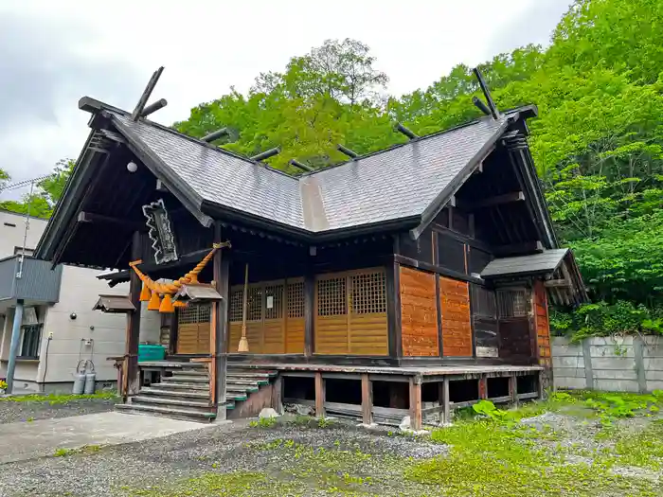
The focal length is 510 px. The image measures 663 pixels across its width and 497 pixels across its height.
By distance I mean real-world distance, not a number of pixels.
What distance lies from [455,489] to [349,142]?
21600 millimetres

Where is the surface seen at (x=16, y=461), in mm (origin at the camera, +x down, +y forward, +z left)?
(2185, 5191, 3228)

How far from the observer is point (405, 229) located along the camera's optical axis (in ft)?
24.5

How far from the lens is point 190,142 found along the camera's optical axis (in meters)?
10.4

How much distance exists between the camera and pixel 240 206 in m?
7.54

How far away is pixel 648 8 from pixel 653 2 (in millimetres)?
350

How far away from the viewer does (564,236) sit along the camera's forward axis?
16.8m

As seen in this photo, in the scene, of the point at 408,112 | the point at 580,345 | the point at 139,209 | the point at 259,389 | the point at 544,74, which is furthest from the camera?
the point at 408,112

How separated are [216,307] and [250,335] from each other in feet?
11.0

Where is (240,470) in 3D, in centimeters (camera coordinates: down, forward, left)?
(209, 475, 86)

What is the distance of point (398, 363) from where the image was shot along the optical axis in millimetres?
8258

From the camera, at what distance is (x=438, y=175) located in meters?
8.82

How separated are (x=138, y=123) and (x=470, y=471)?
773 cm

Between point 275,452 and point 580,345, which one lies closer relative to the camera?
point 275,452

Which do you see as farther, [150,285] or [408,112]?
[408,112]

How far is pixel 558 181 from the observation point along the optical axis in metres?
18.2

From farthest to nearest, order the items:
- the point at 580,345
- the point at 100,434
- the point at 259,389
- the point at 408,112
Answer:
1. the point at 408,112
2. the point at 580,345
3. the point at 259,389
4. the point at 100,434

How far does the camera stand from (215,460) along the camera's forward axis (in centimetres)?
515

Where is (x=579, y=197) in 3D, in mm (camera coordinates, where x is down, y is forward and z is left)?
(-1701, 16844, -8238)

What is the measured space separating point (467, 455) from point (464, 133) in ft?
23.9

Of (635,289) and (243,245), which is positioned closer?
(243,245)

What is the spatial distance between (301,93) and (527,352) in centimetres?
2185

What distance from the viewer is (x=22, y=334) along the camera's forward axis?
15.4 m
